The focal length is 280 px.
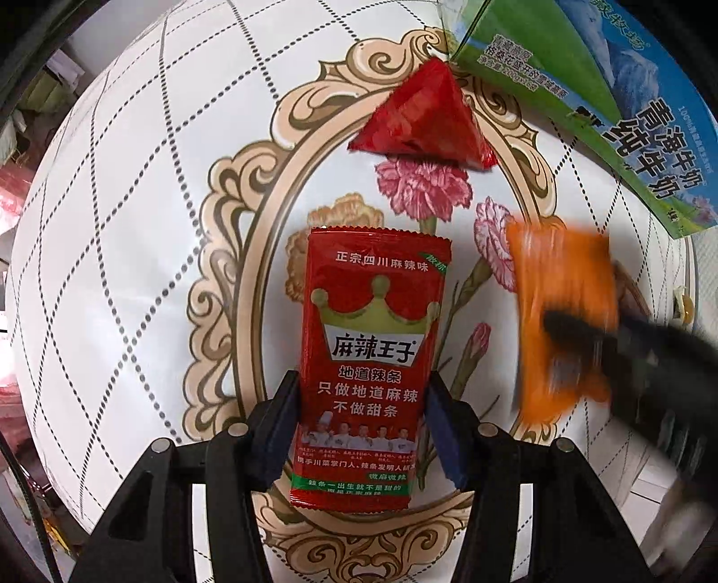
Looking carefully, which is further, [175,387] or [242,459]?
[175,387]

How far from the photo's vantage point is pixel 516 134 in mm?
150

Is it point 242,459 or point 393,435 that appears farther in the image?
point 393,435

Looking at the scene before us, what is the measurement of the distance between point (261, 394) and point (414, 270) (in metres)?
0.09

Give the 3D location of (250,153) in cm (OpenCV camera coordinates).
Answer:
(-6.0, -8.0, 12.0)

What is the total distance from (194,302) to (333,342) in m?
0.07

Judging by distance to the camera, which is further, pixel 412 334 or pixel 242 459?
pixel 412 334

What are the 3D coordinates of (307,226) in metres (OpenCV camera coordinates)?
(-0.027, -0.038, 0.127)

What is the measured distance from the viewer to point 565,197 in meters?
0.16

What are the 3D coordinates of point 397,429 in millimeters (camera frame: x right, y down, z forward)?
(15, 55, 112)

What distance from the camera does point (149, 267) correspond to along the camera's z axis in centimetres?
10.9

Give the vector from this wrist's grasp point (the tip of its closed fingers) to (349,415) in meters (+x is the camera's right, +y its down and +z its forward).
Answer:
(-0.006, 0.012, -0.021)

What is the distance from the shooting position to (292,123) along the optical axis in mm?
125

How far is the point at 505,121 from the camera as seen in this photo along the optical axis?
5.86 inches

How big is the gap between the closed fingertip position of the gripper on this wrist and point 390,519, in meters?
0.10

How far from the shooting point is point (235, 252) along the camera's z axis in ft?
0.39

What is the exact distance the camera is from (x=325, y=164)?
5.13 inches

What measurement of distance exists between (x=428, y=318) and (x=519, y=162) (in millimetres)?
140

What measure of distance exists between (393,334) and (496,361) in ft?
0.27

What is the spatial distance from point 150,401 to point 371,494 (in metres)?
0.12

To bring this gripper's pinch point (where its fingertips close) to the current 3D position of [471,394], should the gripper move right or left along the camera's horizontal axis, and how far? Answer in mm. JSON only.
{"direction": "right", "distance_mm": 63}

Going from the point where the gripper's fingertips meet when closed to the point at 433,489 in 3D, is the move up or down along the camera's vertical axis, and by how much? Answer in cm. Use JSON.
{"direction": "down", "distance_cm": 8.3}

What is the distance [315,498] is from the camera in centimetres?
10.5

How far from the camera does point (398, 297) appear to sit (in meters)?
0.10
